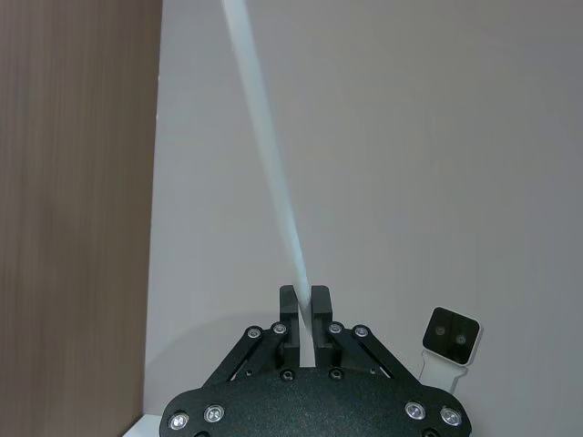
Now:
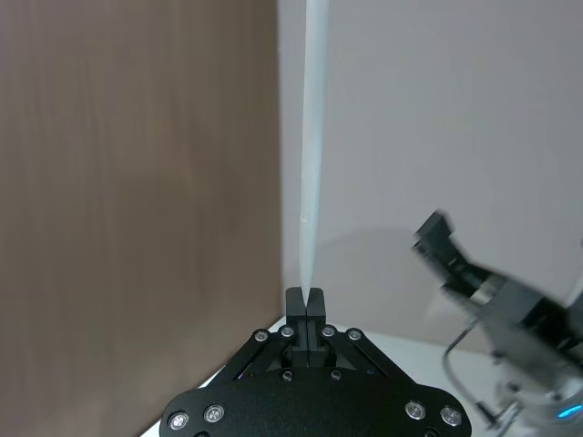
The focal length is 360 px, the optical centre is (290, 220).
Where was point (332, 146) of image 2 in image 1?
[206, 229]
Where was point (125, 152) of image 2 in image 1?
out of view
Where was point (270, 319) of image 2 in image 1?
[126, 423]
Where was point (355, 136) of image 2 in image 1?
[229, 221]
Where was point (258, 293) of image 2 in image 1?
[113, 393]
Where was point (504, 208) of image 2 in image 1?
[361, 294]
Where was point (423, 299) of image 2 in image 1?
hidden
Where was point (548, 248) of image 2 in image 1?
[397, 330]
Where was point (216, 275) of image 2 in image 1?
[59, 379]
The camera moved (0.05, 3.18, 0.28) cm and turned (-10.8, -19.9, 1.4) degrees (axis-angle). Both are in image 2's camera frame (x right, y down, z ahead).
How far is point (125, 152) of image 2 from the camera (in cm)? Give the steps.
Same point in image 1: out of view, so can't triangulate
Depth by eye ~ 44.7 cm
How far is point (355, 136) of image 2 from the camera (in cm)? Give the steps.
Same point in image 1: (229, 221)
Lens distortion: small
With the camera's turn undone = (229, 221) rotated by (10.8, 19.9, -1.4) degrees = (355, 152)
Shift in y = 152 - 136 = 16 px
Pixels from centre = 152 - 220 = -68 px
Depth = (focal length * move down - pixels from centre * move ahead) / shift = (360 * 3.18 - (-68) * 0.28) / 16 = (1144.8 - (-19.04)) / 16 = 1163.84 / 16 = 72.7 cm
